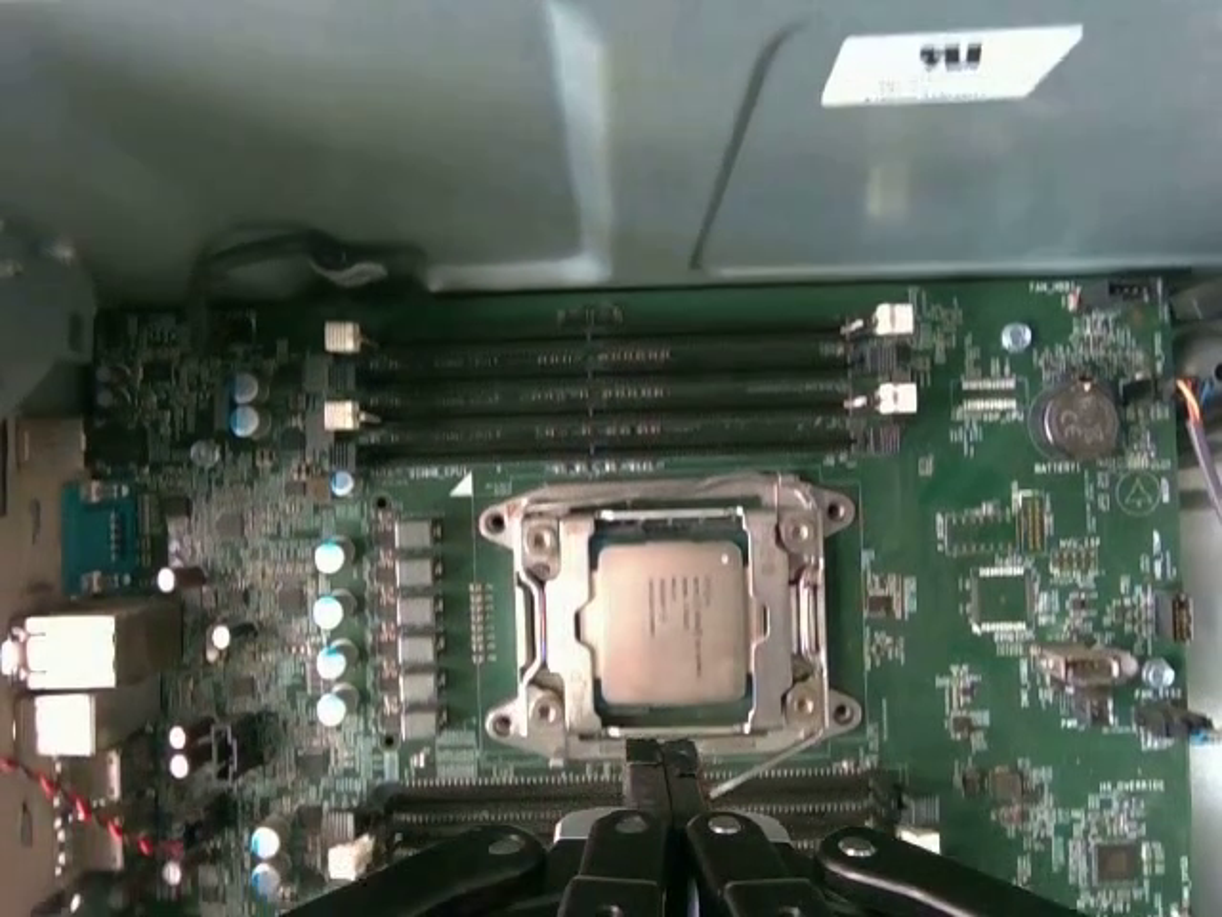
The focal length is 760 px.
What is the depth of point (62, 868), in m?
0.194
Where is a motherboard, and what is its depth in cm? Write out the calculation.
Pixel: (837, 535)
Opposite edges: (71, 597), (1186, 597)
Size in pixels = 1186 - 71 = 1115 px
Physical size ≈ 30.2 cm
Depth = focal length * physical size / size in pixels = 760 * 30.2 / 1115 = 20.6 cm
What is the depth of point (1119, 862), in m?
0.207
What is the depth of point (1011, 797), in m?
0.206
